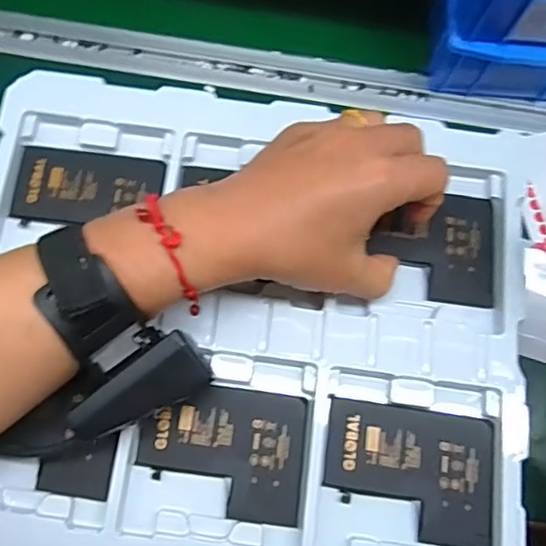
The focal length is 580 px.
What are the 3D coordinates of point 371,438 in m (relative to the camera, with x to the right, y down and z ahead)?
(0.053, 0.090, 0.319)

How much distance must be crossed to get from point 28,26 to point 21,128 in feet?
0.647

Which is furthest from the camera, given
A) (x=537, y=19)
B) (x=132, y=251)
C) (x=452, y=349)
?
(x=537, y=19)

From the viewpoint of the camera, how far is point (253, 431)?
314 mm

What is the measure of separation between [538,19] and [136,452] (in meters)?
0.388

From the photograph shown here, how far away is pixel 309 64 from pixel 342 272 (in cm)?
27.3

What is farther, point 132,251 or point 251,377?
point 251,377

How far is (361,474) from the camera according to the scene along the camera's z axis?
31.4 cm

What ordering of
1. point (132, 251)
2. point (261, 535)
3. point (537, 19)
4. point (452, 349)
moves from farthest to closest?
1. point (537, 19)
2. point (452, 349)
3. point (261, 535)
4. point (132, 251)

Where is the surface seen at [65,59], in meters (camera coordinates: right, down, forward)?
(-0.179, -0.184, 0.497)

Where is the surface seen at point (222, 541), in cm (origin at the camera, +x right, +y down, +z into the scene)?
(-2.6, 13.7, 29.3)

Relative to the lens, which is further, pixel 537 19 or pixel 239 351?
pixel 537 19

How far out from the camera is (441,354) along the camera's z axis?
329 mm

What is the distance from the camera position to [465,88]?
493 mm

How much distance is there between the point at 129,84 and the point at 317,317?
0.184m

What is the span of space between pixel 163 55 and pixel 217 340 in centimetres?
29.0

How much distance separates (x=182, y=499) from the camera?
303mm

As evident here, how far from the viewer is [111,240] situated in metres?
0.264

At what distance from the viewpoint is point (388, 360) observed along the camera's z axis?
326 millimetres

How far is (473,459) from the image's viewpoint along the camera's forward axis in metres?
0.321

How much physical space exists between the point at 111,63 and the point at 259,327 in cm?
30.0

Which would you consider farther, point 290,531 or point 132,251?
point 290,531

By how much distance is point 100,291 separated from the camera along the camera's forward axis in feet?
0.812
